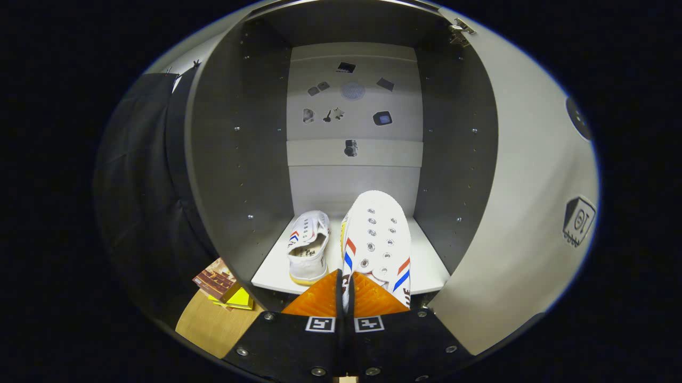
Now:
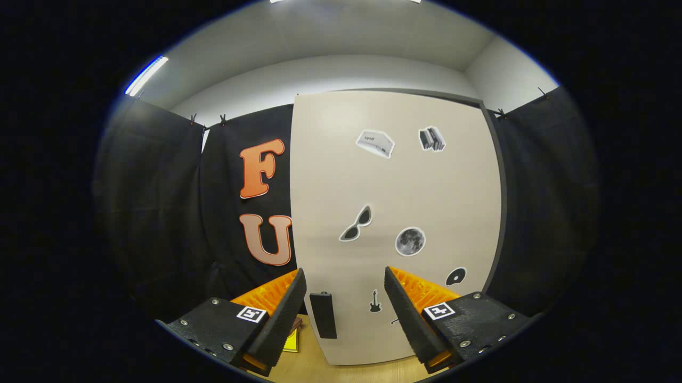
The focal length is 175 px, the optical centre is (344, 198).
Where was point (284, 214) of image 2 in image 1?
hidden
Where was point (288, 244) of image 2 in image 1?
hidden
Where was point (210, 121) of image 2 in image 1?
[186, 68]
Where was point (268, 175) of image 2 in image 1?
hidden
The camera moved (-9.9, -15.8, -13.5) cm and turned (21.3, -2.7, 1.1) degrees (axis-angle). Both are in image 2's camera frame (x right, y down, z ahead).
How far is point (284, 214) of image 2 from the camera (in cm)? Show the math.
Match in image 1: hidden, so can't triangulate
Depth ≈ 73.7 cm
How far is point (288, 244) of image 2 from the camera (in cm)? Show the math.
Match in image 1: hidden, so can't triangulate
Depth ≈ 72.9 cm
